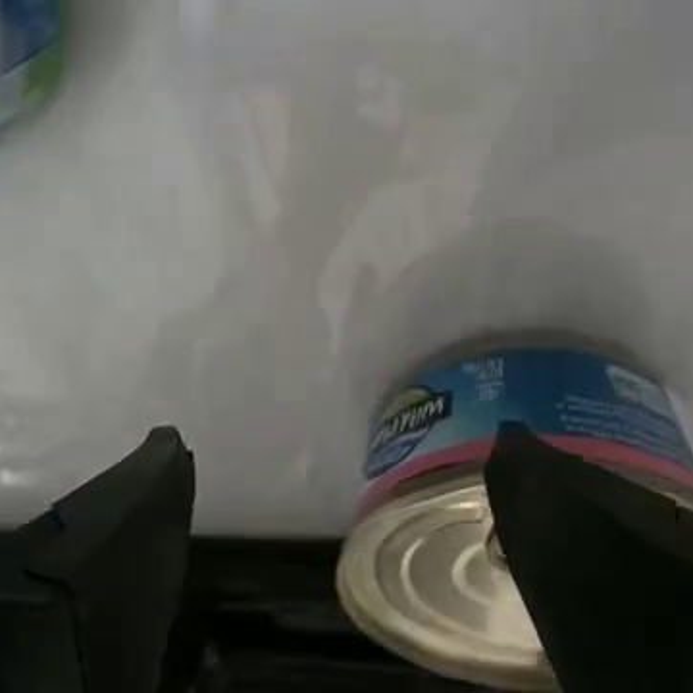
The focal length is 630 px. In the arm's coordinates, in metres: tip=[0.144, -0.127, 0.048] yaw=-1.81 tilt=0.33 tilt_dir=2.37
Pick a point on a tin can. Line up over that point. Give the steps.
Tin can: pixel (426, 588)
Going straight down, the gripper lands at: (361, 298)
Gap right in the image ≈ 0.023 m
Gap up in the image ≈ -0.065 m
Image right, in the arm's axes = (cos(yaw), sin(yaw)) = (cos(-1.81), sin(-1.81)) = (-0.237, -0.972)
Image up, in the arm's axes = (-sin(yaw), cos(yaw)) = (0.972, -0.237)
Move = gap right × image right + gap up × image up = 0.023 × (-0.237, -0.972) + (-0.065) × (0.972, -0.237) = (-0.069, -0.007) m
New position = tip + move = (0.144, -0.127) + (-0.069, -0.007) = (0.075, -0.134) m
Length of the move = √((-0.069)² + (-0.007)²) = 0.069 m
Already lined up (within 0.02 m)? 0.069 ≥ 0.02, so no
